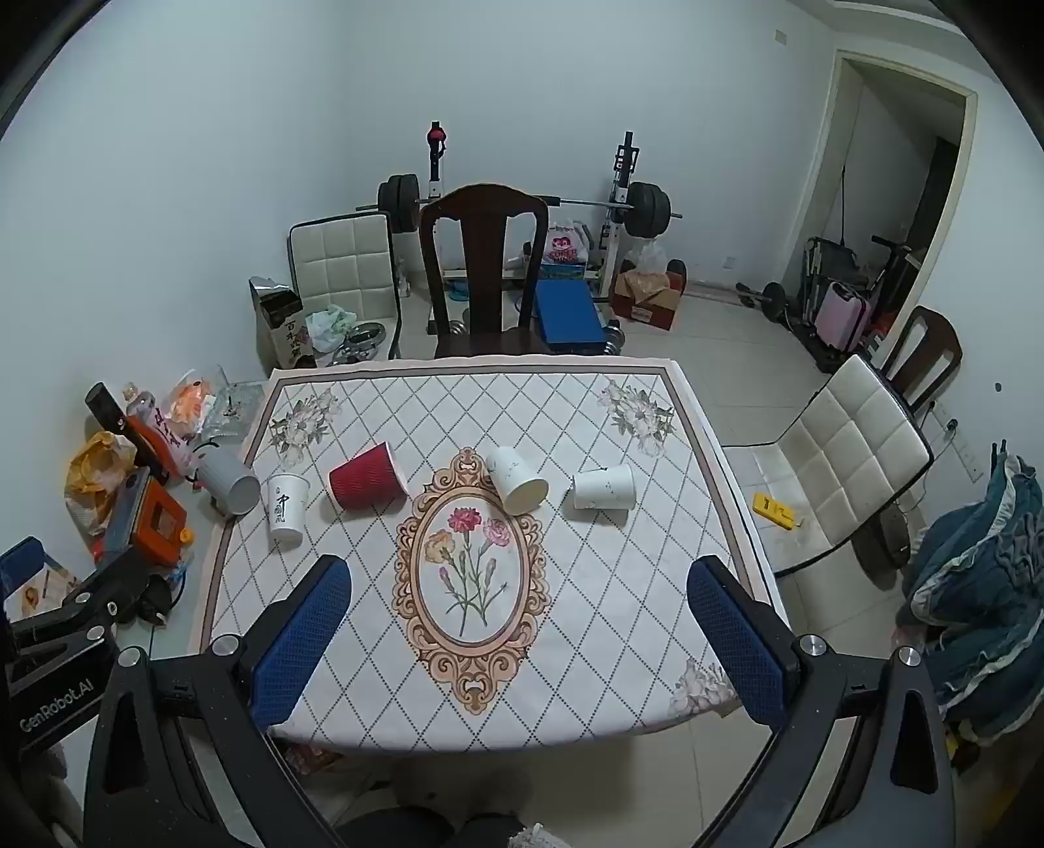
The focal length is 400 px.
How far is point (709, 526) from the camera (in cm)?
59.4
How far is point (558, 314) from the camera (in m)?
1.82
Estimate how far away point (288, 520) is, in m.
0.51
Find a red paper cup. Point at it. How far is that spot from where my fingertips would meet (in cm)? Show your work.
Where the fingertips would meet: pixel (522, 554), depth ≈ 12.9 cm
Red paper cup: pixel (371, 478), depth ≈ 54.5 cm
Forward = object depth − fingertip depth = 54.5 − 12.9 = 41.6 cm
Right of the fingertips ≈ -21.1 cm
Down from the fingertips ≈ 1.4 cm
Total distance = √(forward² + right² + down²) = √(41.6² + (-21.1)² + 1.4²) = 46.7 cm
